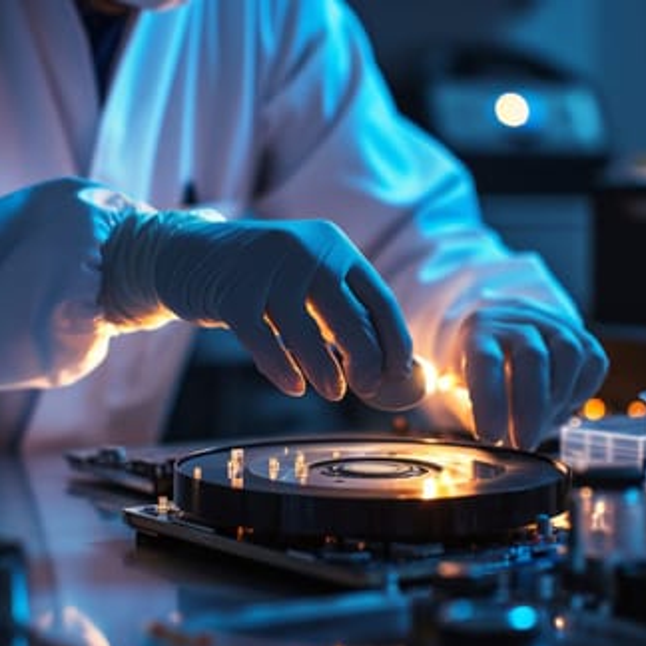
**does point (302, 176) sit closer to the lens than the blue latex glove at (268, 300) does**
No.

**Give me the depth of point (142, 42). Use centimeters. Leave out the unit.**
178.6

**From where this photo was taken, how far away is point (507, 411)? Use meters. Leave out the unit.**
1.444

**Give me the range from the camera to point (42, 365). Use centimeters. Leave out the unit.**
145.1

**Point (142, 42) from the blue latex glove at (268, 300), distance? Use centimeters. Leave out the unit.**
50.4

